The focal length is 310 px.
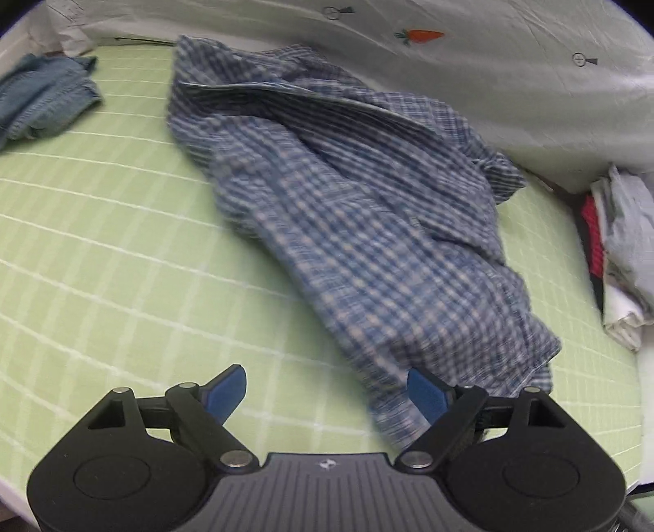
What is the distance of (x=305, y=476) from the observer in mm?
53

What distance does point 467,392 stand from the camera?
9.2 centimetres

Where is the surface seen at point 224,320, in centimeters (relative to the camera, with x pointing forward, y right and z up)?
(21.6, -7.8, -2.2)

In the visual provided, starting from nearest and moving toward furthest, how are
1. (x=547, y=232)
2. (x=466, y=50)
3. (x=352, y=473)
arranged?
(x=352, y=473)
(x=466, y=50)
(x=547, y=232)

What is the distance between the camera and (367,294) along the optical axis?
0.640 ft

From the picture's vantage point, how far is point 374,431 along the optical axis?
8.17 inches

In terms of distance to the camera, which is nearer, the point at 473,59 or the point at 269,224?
the point at 269,224

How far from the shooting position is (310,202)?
0.220 metres

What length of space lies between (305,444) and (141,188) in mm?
277

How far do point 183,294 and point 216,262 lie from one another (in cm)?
3.9

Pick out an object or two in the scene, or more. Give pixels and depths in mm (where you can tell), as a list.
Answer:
- green grid sheet (101, 229): 214 mm
- crumpled plaid shirt (359, 213)

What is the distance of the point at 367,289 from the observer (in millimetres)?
197

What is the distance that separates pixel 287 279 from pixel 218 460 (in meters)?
0.194

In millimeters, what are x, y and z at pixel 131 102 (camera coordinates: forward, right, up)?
(301, -288, 276)

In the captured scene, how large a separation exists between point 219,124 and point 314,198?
0.475ft

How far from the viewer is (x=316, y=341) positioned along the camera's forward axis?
0.226m

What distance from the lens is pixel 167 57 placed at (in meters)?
0.386

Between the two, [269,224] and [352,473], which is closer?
[352,473]
